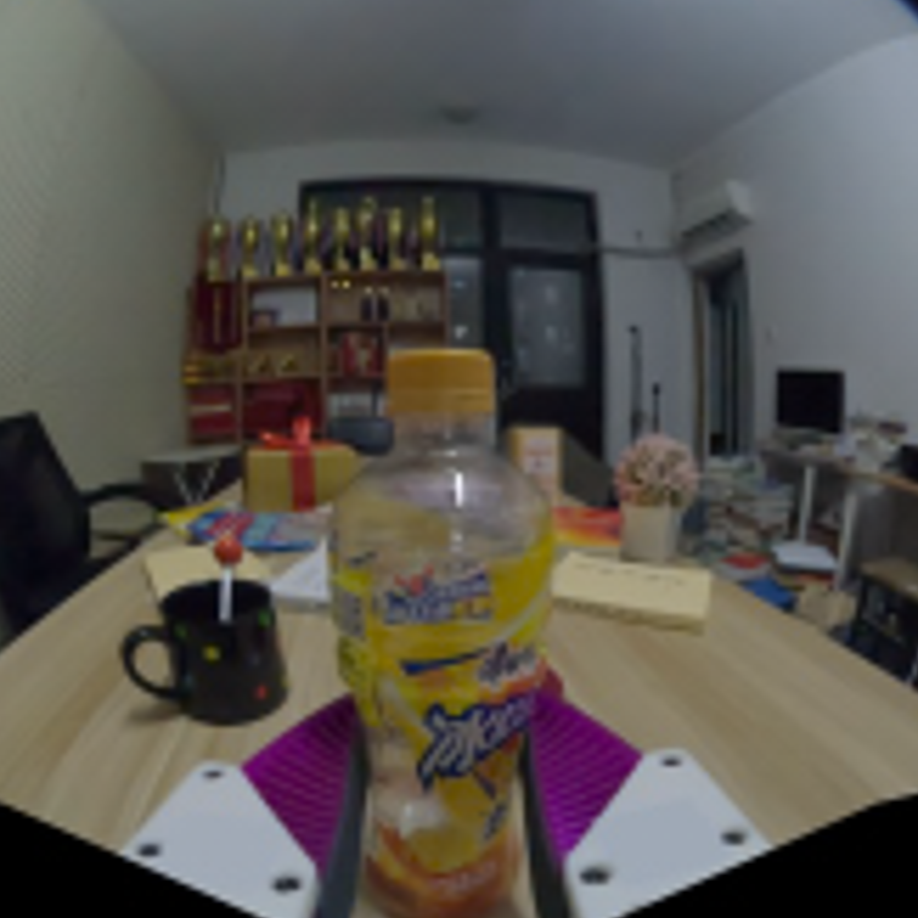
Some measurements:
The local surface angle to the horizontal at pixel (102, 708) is 0 deg.
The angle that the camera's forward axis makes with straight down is 83 deg.
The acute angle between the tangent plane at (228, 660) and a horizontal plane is 89 deg.
